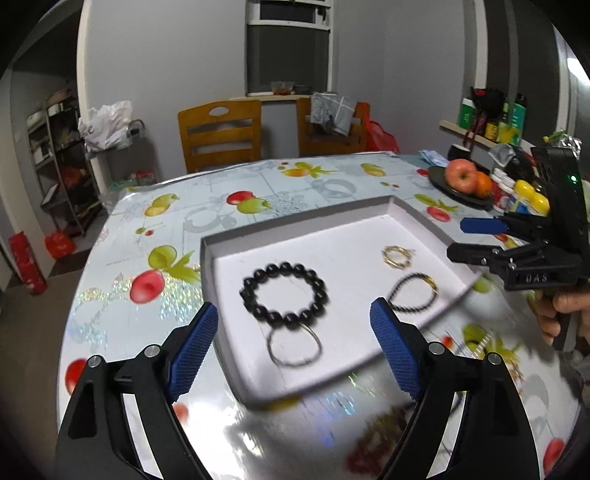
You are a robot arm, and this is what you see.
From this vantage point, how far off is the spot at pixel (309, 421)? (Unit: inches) 5.3 inches.
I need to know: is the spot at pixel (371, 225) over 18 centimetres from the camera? Yep.
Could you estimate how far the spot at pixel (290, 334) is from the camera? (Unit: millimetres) 195 millimetres.
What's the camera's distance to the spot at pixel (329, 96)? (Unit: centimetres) 102.4 centimetres.
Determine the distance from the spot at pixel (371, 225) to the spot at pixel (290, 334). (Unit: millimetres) 210 millimetres.
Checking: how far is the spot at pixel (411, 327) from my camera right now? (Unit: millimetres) 85 millimetres.
